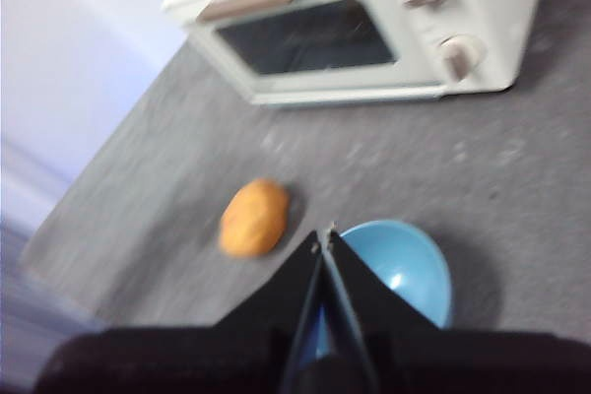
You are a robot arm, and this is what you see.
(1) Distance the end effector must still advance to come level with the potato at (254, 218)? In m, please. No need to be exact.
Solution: 0.29
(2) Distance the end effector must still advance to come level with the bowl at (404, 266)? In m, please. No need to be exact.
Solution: 0.20
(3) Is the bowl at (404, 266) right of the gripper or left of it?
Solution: right
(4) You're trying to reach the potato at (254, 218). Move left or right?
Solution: left
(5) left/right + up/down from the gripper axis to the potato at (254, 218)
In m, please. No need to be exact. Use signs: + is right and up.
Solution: -0.07, -0.15
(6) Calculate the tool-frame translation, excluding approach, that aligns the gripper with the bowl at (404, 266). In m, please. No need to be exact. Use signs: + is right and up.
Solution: 0.07, -0.15
